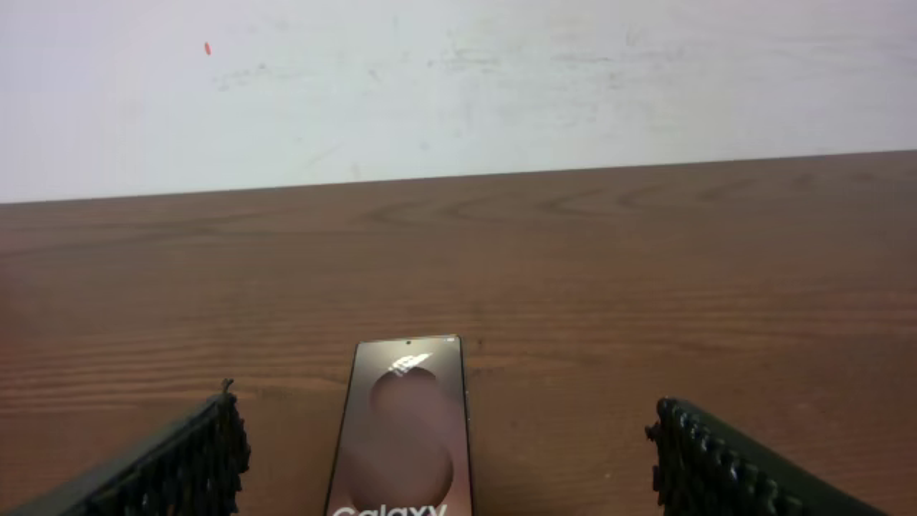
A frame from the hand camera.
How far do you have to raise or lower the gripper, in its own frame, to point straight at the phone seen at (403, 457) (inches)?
5.8 inches down

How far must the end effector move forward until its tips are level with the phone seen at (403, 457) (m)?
about 0.117 metres

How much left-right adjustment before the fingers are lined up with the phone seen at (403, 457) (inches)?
1.3 inches left

